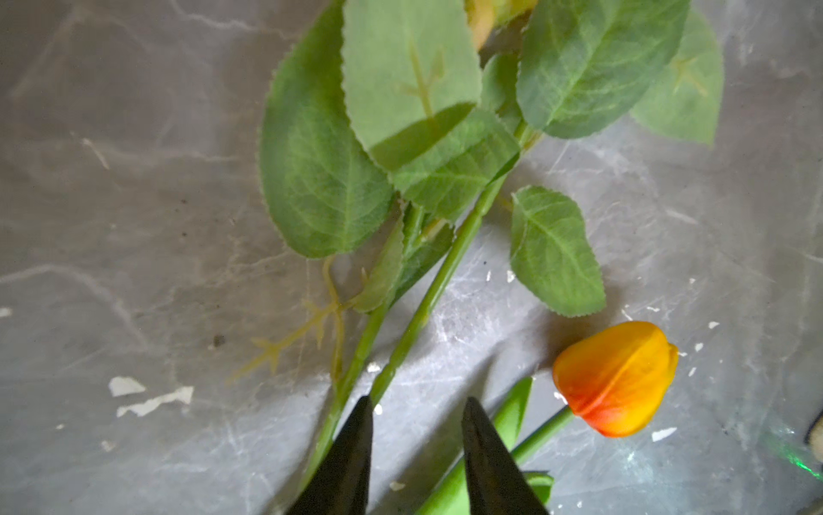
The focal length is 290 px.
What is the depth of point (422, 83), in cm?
6.5
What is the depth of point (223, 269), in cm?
9.5
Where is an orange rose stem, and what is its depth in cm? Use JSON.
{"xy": [536, 440], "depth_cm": 13.6}
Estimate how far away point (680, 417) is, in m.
0.159
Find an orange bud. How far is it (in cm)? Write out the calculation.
Location: (615, 369)
Edges: (571, 410), (672, 345)
Size in the image = √((672 - 571)² + (410 - 345)²) = 120 px
Actual size ≈ 4.4 cm
Distance = focal length × actual size / size in the image = 290 × 4.4 / 120 = 10.6 cm
